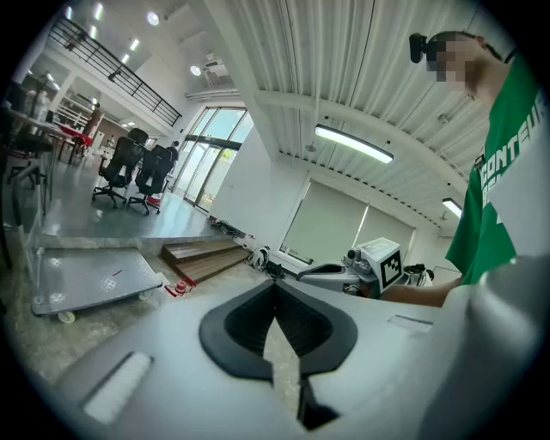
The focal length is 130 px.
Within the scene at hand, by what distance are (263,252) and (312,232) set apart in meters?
1.371

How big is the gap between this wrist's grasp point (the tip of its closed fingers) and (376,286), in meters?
0.200

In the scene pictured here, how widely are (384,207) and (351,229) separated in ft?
3.613

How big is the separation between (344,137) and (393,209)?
9.047 ft

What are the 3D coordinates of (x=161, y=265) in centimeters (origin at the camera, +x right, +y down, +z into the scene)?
(-142.6, 60.1, 128.9)

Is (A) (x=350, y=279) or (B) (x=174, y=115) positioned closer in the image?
(A) (x=350, y=279)

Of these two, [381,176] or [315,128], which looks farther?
[381,176]

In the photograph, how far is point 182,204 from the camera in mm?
3725

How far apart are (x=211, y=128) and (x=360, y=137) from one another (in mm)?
5526

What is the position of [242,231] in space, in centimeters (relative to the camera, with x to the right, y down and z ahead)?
(-85.0, 35.6, 348.7)

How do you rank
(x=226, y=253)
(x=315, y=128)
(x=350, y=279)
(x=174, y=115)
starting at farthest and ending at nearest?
(x=174, y=115), (x=226, y=253), (x=315, y=128), (x=350, y=279)

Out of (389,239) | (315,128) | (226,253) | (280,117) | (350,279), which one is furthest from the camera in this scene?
(389,239)

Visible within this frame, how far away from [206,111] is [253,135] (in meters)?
3.762

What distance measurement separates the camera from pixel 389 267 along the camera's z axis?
0.171 meters

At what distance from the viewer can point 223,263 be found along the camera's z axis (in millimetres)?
2050

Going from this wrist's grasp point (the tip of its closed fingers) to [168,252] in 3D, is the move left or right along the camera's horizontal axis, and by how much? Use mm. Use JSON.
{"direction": "left", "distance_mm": 1375}

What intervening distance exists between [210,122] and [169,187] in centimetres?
334.1

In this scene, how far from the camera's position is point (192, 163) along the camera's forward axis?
458.6cm

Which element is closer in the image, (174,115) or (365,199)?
(365,199)

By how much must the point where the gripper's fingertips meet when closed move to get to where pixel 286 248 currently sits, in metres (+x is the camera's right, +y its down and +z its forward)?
(0.328, 0.747, 3.268)

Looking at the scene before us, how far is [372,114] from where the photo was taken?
1.192 metres

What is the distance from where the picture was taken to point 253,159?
142.85 inches

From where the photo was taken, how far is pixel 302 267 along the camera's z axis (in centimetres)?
307.4

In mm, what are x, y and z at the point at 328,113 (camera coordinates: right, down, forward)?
(758, -1453, 1436)

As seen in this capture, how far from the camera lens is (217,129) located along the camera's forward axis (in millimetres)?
4453

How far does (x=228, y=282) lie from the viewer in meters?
1.755

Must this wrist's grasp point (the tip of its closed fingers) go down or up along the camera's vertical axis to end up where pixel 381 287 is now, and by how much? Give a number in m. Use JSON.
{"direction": "down", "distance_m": 0.066}
